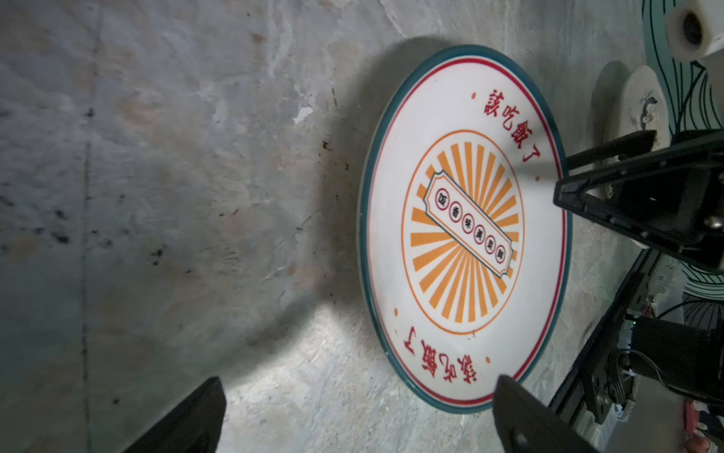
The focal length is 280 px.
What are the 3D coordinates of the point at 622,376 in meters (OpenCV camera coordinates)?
(0.301, 0.162, 0.323)

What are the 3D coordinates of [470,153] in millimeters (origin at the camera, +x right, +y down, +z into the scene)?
(71, -45, 183)

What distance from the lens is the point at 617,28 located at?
336 millimetres

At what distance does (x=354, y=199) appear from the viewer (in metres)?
0.143

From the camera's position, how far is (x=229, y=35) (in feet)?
0.366

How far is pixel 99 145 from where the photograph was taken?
91mm

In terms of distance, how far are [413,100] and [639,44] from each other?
0.452m

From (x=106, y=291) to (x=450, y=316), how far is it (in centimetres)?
16.7

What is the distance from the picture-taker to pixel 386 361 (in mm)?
156

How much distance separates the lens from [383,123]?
12.4cm

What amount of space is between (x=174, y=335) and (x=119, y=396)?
0.075 feet

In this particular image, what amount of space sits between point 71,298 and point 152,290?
2.1 centimetres

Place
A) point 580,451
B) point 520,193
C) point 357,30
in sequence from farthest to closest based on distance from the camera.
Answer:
point 520,193
point 357,30
point 580,451

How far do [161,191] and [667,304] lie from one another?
2.148ft

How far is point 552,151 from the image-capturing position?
0.697 feet

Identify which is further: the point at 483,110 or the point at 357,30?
the point at 483,110

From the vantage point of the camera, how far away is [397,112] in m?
0.130

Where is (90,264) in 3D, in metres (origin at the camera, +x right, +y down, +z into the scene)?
(-0.089, 0.012, 0.090)

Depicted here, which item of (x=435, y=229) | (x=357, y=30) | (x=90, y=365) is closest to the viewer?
(x=90, y=365)

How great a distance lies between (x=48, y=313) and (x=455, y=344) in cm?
18.5

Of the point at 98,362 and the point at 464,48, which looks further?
the point at 464,48

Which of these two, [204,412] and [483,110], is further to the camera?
[483,110]

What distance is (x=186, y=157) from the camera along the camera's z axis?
0.342 ft
